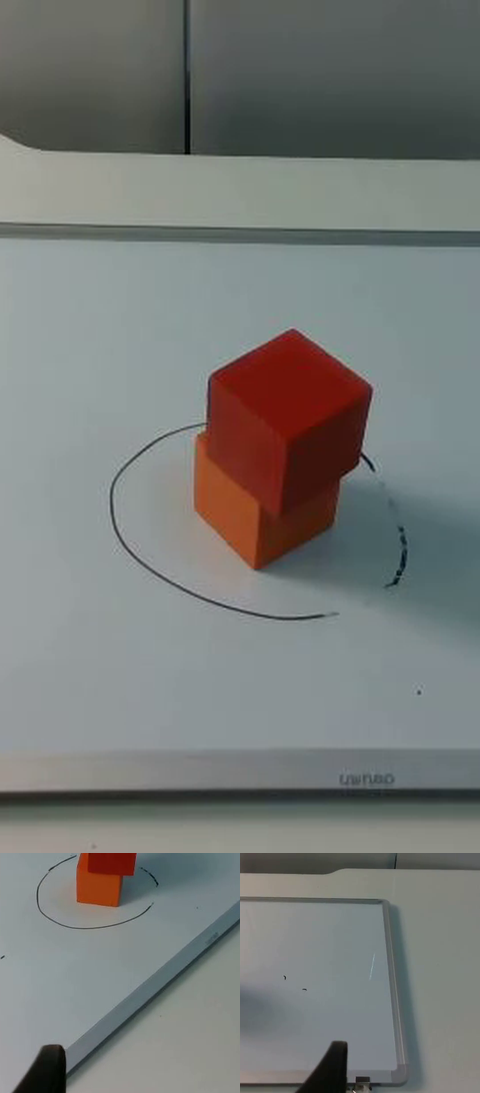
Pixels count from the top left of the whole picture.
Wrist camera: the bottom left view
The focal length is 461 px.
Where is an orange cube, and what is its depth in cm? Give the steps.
Location: (97, 886)
Edges: (76, 872), (121, 876)
Size in pixels = √((121 − 76)² + (876 − 872)²) = 45 px
True size ≈ 4.9 cm
Distance from the camera = focal length × true size ÷ size in pixels = 461 × 4.9 ÷ 45 = 50.2 cm
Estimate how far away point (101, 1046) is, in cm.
42.5
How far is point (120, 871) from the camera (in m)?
0.49
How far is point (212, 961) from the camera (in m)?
0.49
